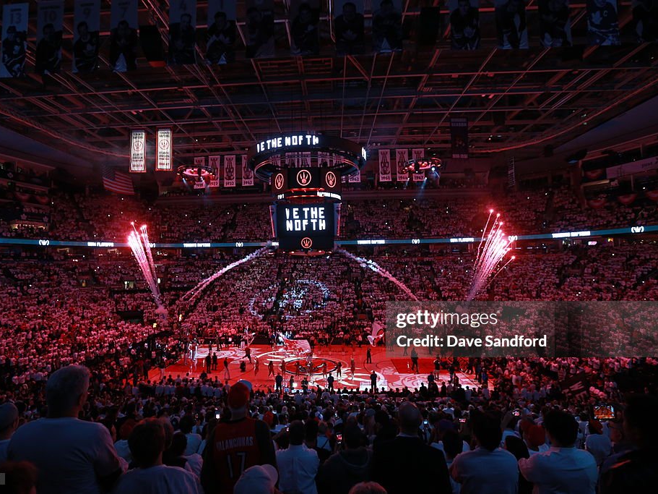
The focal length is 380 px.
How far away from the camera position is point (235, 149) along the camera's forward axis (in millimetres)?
30643

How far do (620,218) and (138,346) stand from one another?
125 feet

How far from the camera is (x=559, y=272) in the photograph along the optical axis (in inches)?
1320

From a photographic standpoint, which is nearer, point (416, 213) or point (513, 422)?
point (513, 422)

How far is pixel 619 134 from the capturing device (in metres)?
30.3

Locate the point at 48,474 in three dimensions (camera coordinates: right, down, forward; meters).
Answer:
(-1.83, 1.48, 2.41)

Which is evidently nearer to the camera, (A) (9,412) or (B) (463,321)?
(A) (9,412)

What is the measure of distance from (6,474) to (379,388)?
18146 mm

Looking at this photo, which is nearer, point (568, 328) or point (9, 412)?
point (9, 412)

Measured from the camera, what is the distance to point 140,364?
2090cm

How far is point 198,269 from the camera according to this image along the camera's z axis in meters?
40.7

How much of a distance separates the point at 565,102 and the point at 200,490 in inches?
1048

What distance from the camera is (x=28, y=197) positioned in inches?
1352

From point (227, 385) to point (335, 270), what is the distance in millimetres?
21766

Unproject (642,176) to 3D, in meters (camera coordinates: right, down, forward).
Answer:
(26.45, -5.93, 33.40)

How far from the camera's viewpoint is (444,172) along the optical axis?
40.3 m

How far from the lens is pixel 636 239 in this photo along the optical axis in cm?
3412

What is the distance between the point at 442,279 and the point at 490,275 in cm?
429

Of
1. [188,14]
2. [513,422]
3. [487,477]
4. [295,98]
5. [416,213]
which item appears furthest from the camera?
[416,213]

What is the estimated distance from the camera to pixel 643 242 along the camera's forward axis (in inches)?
1299

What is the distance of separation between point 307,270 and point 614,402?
29971 mm

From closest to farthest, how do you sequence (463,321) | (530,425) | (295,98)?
(530,425) → (295,98) → (463,321)

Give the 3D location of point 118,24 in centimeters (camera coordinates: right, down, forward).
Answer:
(-633, -667, 1116)
